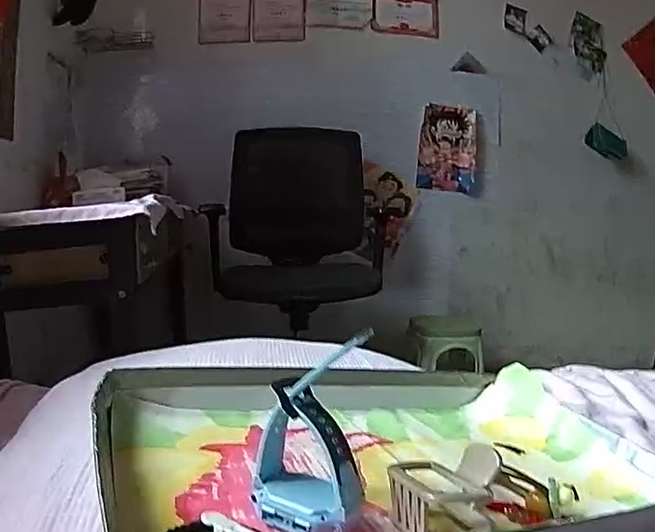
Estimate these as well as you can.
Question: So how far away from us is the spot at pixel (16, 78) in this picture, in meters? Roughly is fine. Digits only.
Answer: 1.33

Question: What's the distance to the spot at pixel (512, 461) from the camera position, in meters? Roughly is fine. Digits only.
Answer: 0.39

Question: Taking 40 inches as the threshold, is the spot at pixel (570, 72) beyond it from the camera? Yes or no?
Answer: Yes.

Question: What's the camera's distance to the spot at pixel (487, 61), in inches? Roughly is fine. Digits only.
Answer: 91

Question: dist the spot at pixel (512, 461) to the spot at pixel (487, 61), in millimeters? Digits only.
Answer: 2250

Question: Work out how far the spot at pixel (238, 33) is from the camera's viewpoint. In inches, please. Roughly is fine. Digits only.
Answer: 85

